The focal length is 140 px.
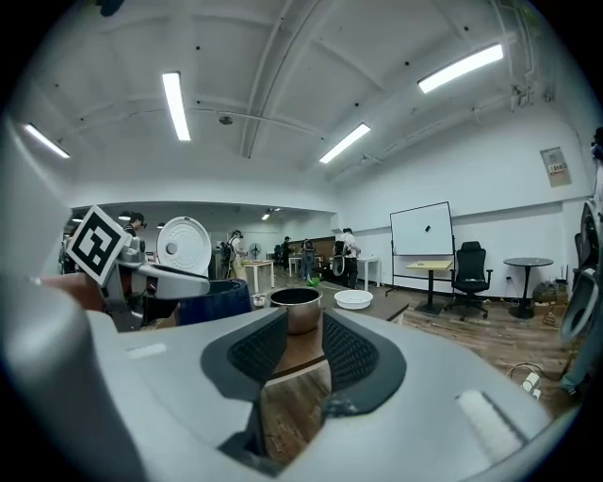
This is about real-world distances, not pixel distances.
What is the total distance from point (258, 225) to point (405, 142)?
5.450 m

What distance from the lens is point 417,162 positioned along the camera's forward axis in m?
2.173

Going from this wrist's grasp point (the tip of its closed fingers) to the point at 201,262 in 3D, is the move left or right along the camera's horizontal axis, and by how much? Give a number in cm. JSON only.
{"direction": "left", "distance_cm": 45.7}

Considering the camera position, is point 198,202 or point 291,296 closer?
point 291,296

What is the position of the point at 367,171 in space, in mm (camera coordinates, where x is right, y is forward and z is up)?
(1613, 3260, 1721)

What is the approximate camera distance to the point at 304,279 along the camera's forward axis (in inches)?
172.69

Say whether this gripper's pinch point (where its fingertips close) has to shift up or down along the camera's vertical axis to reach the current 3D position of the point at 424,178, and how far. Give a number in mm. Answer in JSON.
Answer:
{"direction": "up", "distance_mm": 1216}

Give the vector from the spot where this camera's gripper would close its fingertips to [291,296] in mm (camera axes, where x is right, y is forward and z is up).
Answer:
(-56, 556, -223)

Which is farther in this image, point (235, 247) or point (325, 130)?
point (235, 247)

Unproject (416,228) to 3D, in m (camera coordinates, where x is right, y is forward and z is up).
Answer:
(2.078, 2.235, 0.203)

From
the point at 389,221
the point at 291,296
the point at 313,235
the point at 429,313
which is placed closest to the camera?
the point at 291,296

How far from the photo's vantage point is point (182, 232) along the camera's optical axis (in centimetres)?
47.7

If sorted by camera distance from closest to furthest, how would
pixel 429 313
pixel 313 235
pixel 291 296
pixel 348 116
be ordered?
pixel 291 296
pixel 429 313
pixel 348 116
pixel 313 235

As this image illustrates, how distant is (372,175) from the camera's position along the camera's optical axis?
124.10 inches

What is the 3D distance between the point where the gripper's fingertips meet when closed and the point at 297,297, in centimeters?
60.0

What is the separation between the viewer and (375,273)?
327.6cm

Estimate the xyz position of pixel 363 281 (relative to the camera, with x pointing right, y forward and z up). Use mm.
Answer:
(1598, 3640, -1166)

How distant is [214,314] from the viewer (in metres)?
0.359

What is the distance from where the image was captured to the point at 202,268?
0.545 m

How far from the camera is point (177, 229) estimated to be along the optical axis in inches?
17.93

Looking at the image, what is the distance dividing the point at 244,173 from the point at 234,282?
325.7 centimetres

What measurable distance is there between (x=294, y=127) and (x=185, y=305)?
249.7 cm

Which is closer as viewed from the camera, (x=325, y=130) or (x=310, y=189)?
(x=325, y=130)

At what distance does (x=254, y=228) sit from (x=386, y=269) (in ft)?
16.001

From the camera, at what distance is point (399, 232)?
2564 mm

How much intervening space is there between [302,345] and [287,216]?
5.869m

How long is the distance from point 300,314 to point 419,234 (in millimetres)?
2756
